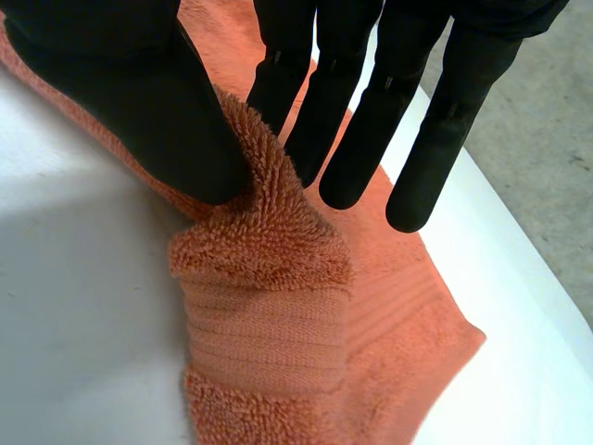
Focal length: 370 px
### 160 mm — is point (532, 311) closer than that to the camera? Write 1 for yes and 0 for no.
0

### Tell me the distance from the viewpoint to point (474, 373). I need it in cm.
about 24.3 cm

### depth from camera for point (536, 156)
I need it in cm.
about 52.5 cm

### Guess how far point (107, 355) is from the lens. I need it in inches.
about 4.5 in

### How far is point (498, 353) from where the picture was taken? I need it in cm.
about 27.9 cm

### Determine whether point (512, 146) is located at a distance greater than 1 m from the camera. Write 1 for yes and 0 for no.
0

